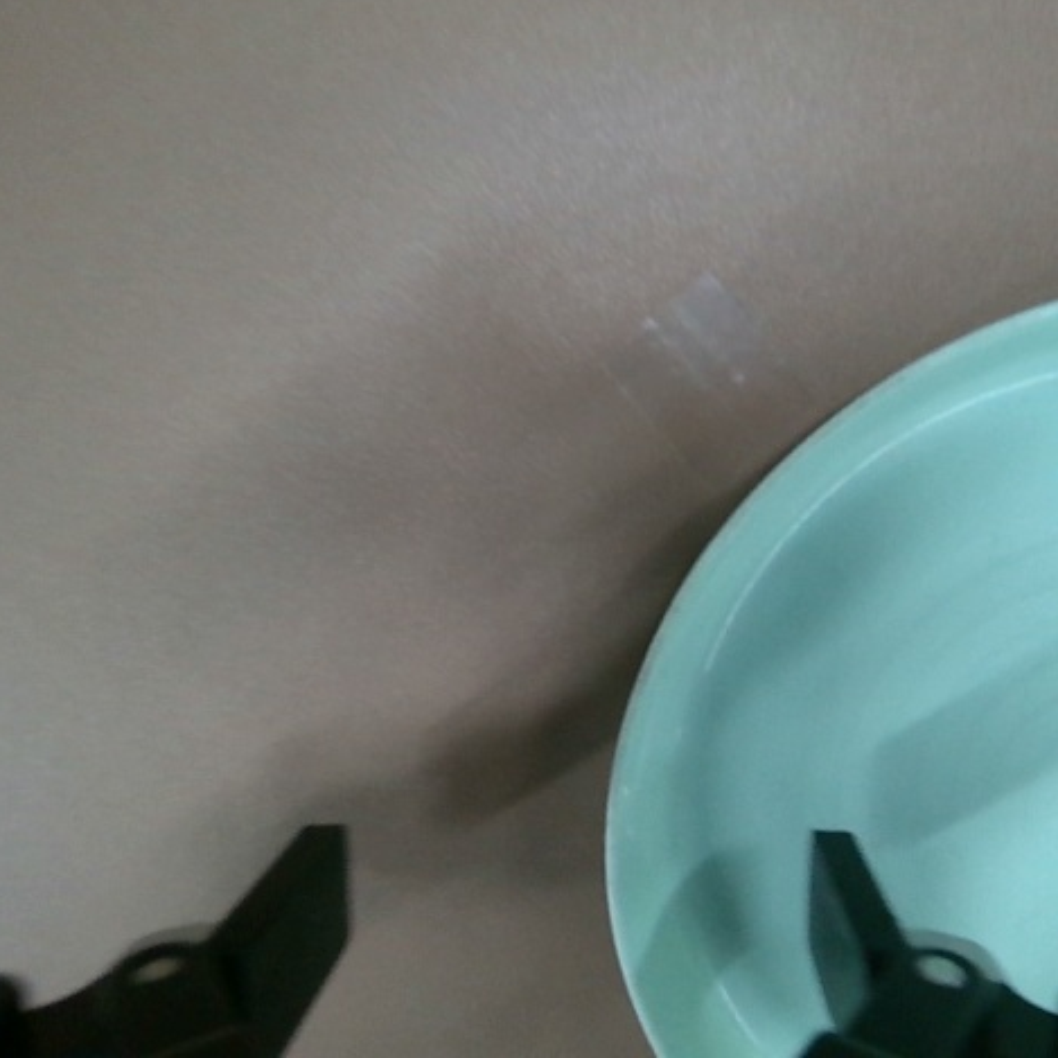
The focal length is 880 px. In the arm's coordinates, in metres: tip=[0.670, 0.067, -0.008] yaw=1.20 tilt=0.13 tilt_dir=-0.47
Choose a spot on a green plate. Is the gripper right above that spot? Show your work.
Green plate: at (1016, 635)
Going straight down, the gripper lands at: (579, 856)
Error right in the picture ≈ 0.076 m
Error up in the picture ≈ 0.046 m
Picture right, in the arm's axes = (cos(yaw), sin(yaw)) = (cos(1.20), sin(1.20)) = (0.362, 0.932)
Picture up, in the arm's axes = (-sin(yaw), cos(yaw)) = (-0.932, 0.362)
Move = error right · picture right + error up · picture up = 0.076 · (0.362, 0.932) + 0.046 · (-0.932, 0.362) = (-0.015, 0.087) m
Goal = tip + move = (0.670, 0.067) + (-0.015, 0.087) = (0.655, 0.154) m
Distance to move = √((-0.015)² + 0.087²) = 0.088 m
Lined up (within 0.02 m)? 0.088 ≥ 0.02, so no
